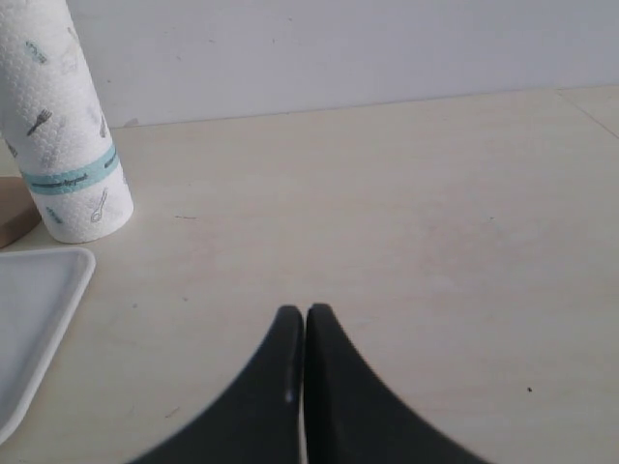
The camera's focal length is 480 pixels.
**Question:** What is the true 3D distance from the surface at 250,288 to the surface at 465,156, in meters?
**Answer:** Around 0.302 m.

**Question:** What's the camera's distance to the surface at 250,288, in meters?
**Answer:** Close to 0.391 m.

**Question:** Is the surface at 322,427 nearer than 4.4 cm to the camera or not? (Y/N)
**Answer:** N

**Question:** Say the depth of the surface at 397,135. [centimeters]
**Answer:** I'd say 60.2 cm.

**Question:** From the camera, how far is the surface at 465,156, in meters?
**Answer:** About 0.544 m.

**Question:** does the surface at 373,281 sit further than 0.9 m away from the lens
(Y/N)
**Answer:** N

